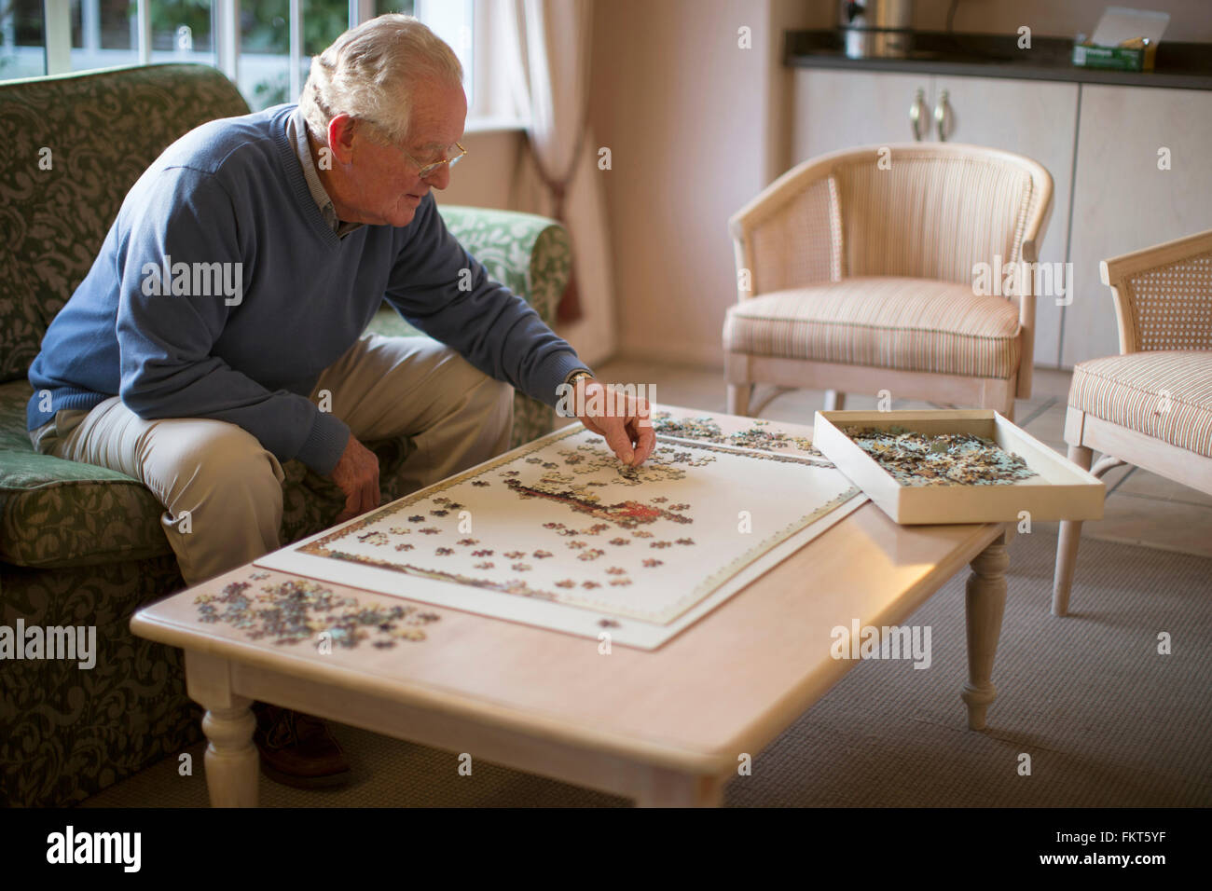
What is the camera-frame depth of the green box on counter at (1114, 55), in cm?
378.5
